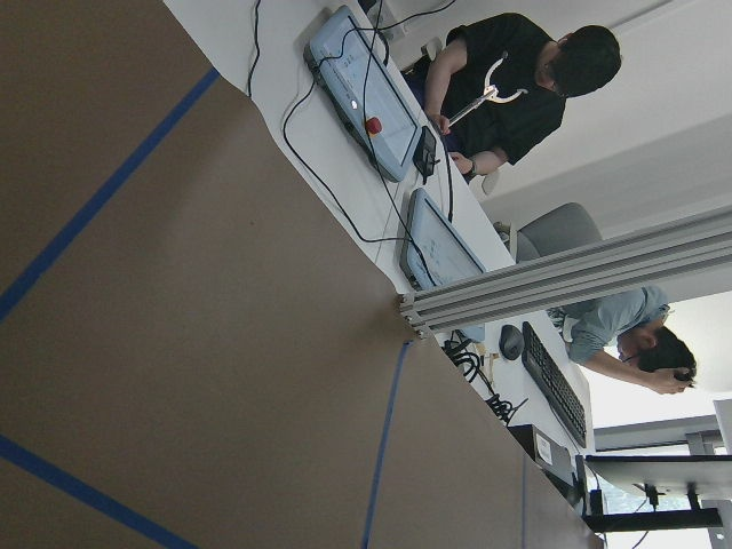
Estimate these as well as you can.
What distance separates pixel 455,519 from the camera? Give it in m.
0.71 meters
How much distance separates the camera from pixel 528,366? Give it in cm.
139 centimeters
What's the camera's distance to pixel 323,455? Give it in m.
0.53 meters
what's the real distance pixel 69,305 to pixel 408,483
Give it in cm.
44 centimeters
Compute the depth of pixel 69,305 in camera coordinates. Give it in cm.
37 centimeters
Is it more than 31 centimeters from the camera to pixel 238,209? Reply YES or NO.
YES
